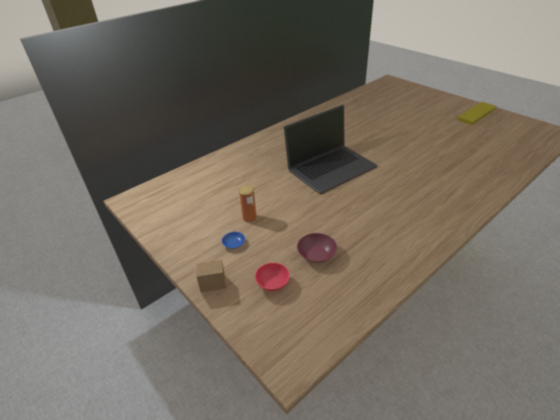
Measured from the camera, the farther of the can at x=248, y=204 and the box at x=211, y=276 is the can.
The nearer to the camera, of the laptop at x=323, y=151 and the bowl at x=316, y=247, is the bowl.
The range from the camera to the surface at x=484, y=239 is 2.53 metres.
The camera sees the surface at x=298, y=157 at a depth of 1.65 metres.
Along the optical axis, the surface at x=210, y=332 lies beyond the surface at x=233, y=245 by 0.76 metres.
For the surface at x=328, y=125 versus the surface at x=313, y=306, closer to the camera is the surface at x=313, y=306.
